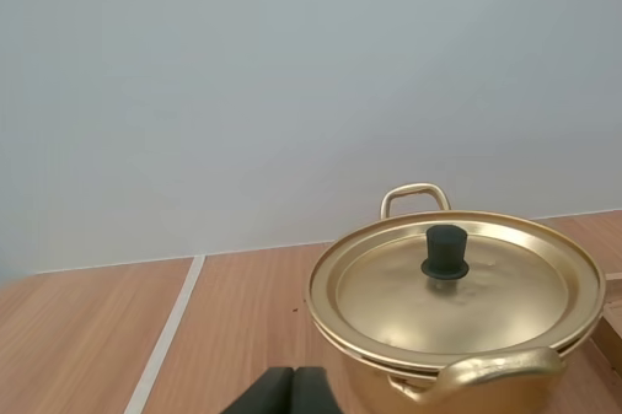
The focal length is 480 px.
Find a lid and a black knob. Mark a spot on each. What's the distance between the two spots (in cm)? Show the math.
Lid: at (429, 290), depth ≈ 26.8 cm
Black knob: at (445, 238), depth ≈ 26.7 cm
Gap across the image ≈ 3.0 cm
Depth gap = 26.8 − 26.7 = 0.1 cm
Distance = √(gap across the image² + depth gap²) = √(3.0² + 0.1²) = 3.0 cm
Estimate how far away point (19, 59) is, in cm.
39.8
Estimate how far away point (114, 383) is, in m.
0.341
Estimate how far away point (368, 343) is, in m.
0.240
